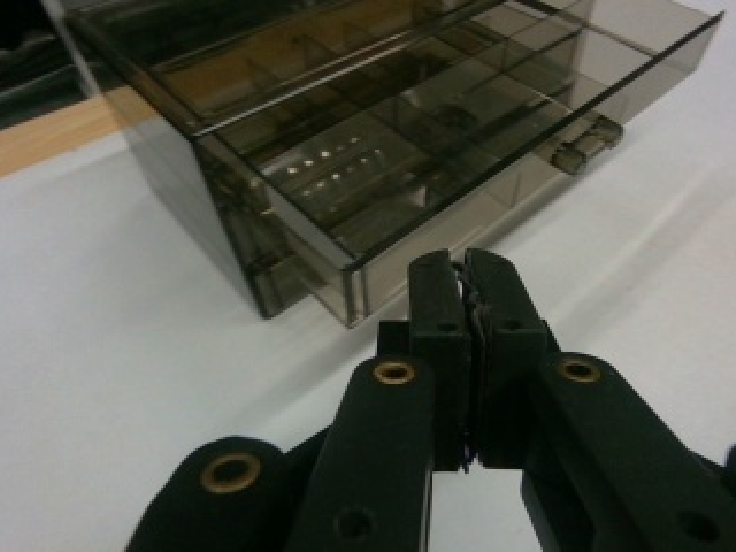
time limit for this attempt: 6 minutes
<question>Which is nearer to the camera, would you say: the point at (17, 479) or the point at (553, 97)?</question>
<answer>I'd say the point at (17, 479).</answer>
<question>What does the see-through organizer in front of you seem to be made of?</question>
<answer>tinted clear plastic</answer>
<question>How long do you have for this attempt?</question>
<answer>6 minutes</answer>
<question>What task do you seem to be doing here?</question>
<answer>opening or closing a drawer</answer>
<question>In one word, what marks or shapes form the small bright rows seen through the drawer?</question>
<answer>dots</answer>
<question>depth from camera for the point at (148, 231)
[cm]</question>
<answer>29.5 centimeters or so.</answer>
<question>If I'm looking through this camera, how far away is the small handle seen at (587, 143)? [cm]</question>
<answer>Looks like 18.5 centimeters.</answer>
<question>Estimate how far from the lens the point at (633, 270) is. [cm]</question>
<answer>Depth: 25.1 centimeters.</answer>
